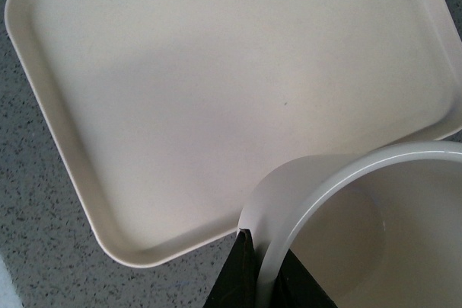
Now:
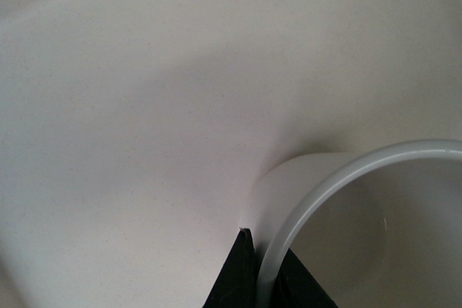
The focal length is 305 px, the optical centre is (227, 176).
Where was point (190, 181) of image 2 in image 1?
[218, 93]
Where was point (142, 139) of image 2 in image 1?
[187, 62]
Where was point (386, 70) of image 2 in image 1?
[359, 28]
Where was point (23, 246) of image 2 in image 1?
[95, 131]
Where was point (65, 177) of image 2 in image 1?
[130, 84]
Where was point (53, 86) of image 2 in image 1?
[128, 22]
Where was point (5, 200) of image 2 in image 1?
[87, 97]
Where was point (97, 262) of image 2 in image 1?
[147, 147]
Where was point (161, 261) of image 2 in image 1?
[194, 150]
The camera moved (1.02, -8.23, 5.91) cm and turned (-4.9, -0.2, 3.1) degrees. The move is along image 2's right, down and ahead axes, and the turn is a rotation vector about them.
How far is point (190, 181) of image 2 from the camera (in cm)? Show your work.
Same point in image 1: (218, 93)
Lens distortion: small
Without the rotation = (218, 93) rotated by (4.9, 0.2, -3.1) degrees = (214, 65)
Shift in y = 65 - 181 = -116 px
Pixels from centre = 65 - 176 = -111 px
Depth = (focal length * move down - pixels from centre * move ahead) / shift = (305 * (-8.23) - (-111) * 5.91) / (-116) = (-2510.15 - (-656.01)) / (-116) = -1854.14 / (-116) = 16.0 cm
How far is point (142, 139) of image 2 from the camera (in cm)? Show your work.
Same point in image 1: (187, 62)
Lens distortion: small
Without the rotation = (187, 62) rotated by (4.9, 0.2, -3.1) degrees = (180, 34)
Shift in y = 34 - 139 = -105 px
Pixels from centre = 34 - 176 = -142 px
Depth = (focal length * move down - pixels from centre * move ahead) / shift = (305 * (-8.23) - (-142) * 5.91) / (-105) = (-2510.15 - (-839.22)) / (-105) = -1670.93 / (-105) = 15.9 cm
